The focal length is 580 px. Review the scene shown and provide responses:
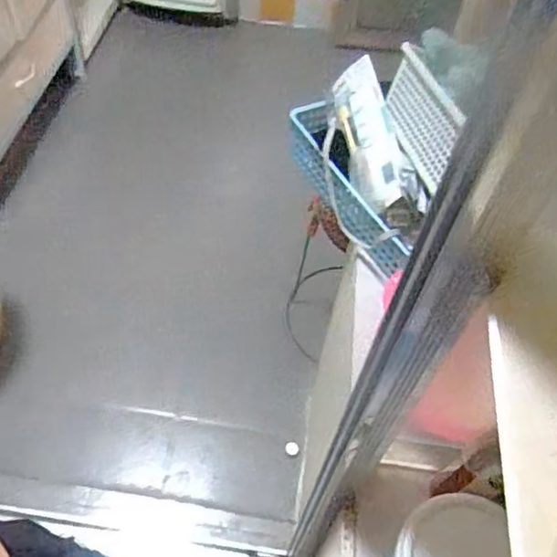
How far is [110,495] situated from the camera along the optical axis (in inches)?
49.80

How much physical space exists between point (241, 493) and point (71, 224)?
3.613 feet

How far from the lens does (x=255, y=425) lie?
1397 mm

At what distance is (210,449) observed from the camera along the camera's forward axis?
1363 millimetres

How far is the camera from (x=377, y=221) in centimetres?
79.0

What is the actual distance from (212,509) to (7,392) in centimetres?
56.3

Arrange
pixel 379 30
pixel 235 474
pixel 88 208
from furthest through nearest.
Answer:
pixel 379 30
pixel 88 208
pixel 235 474

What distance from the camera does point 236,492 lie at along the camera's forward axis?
1.296 meters

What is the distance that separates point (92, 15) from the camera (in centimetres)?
235.1

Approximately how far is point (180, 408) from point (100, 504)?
0.918ft

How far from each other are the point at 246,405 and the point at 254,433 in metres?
0.074

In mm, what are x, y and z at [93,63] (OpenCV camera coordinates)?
(-782, -909, 2434)

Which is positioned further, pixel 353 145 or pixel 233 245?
pixel 233 245

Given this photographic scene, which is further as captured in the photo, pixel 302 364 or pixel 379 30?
pixel 379 30

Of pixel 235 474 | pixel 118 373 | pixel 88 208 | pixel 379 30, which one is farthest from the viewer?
pixel 379 30

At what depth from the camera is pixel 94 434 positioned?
53.37 inches

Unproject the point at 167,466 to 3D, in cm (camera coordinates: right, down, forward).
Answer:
(-25.5, 43.1, 132.2)

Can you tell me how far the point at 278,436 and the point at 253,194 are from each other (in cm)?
91.5

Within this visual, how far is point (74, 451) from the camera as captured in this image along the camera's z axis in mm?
1324

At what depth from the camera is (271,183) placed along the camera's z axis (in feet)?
6.719

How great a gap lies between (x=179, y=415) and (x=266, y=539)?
0.356m

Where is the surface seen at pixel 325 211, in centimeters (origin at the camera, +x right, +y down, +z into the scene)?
(10.0, -14.2, 122.0)

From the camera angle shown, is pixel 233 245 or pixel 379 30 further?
pixel 379 30
